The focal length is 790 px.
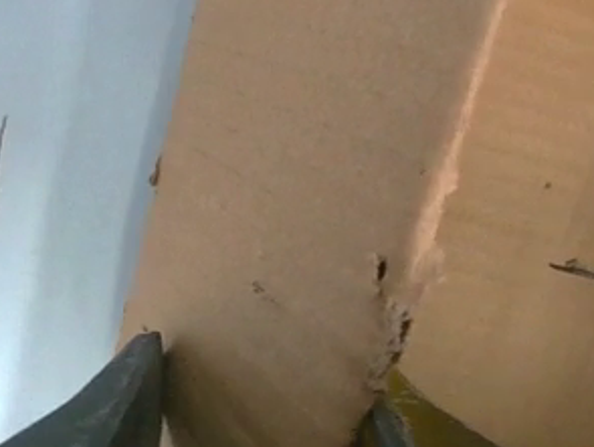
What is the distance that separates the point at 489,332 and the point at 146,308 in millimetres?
102

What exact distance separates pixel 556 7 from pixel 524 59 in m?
0.015

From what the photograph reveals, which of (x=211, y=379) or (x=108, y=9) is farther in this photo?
(x=108, y=9)

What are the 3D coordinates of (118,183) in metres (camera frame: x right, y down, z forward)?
(-0.044, -0.010, 0.194)

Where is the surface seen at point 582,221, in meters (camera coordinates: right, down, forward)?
(0.079, 0.000, 0.221)

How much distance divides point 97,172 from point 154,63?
0.098 ft

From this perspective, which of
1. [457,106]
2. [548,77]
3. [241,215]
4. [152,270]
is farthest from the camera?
[548,77]

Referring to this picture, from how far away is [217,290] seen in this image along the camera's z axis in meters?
0.144

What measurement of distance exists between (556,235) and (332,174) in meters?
0.121

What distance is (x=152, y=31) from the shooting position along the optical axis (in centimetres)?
18.7

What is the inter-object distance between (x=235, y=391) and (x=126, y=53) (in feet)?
0.299

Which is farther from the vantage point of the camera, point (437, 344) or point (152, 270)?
point (437, 344)

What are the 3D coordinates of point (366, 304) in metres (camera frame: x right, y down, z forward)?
(0.010, 0.011, 0.111)

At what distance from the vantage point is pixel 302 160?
127 mm

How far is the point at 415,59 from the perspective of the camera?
0.354 ft

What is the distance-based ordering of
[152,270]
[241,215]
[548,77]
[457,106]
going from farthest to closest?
[548,77]
[152,270]
[241,215]
[457,106]

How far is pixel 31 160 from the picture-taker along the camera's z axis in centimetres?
18.8

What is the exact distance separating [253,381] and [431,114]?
0.055 metres

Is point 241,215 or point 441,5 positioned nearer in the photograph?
point 441,5

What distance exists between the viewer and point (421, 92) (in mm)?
106

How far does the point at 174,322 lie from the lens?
0.156 meters

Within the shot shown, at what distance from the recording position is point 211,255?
0.147 meters

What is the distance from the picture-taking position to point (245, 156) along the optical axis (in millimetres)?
141
